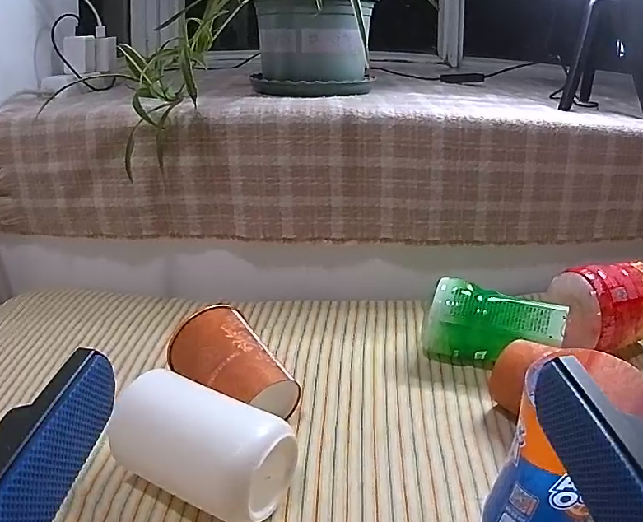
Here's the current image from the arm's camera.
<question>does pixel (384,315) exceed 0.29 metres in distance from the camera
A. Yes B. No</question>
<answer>A</answer>
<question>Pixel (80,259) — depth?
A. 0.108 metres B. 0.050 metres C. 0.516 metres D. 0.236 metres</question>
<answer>C</answer>
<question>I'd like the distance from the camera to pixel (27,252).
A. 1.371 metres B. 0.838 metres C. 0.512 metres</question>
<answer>C</answer>
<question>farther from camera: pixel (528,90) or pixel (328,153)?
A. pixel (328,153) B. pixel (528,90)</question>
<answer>B</answer>
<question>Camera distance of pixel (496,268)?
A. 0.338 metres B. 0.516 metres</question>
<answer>B</answer>
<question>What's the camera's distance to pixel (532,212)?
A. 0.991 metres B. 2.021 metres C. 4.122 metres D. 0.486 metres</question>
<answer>D</answer>
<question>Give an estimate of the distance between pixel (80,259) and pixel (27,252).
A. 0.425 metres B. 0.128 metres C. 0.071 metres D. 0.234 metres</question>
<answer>C</answer>
